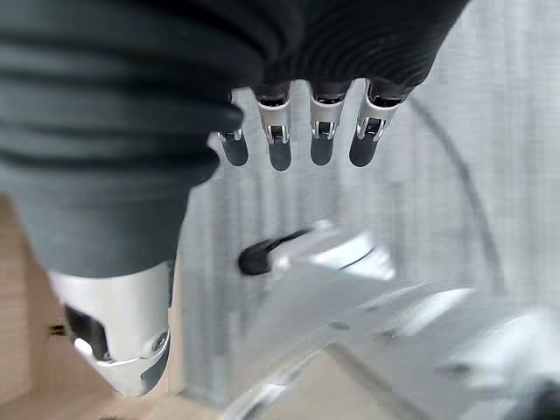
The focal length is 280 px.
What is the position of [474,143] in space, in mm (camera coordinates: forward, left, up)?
(568, -428, 167)

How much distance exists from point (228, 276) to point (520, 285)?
1.992 feet

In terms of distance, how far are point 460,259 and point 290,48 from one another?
0.652 metres

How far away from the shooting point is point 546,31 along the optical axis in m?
0.543

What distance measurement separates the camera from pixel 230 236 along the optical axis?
64.0 centimetres

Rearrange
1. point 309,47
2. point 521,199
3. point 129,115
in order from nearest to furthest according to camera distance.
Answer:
point 129,115 → point 309,47 → point 521,199

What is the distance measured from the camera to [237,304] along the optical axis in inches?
24.88

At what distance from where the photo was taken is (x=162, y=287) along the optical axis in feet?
0.228

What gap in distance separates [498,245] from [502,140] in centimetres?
21.4

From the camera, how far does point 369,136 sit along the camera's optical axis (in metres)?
0.160

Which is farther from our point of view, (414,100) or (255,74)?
(414,100)

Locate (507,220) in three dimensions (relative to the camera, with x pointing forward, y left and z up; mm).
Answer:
(557, -488, 7)

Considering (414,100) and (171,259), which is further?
(414,100)

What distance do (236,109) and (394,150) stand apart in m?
0.599

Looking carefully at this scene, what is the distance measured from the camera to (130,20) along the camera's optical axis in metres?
0.041

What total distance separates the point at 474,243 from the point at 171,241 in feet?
2.210

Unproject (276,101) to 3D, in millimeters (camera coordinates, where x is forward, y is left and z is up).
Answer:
(139, -5, 62)

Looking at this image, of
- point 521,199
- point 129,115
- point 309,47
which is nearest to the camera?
point 129,115

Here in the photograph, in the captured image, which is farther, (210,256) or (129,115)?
(210,256)

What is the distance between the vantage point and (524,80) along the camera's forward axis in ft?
1.814

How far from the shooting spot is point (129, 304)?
0.064m

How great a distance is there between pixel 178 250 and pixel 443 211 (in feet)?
1.943

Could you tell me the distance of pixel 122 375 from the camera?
3.07 inches
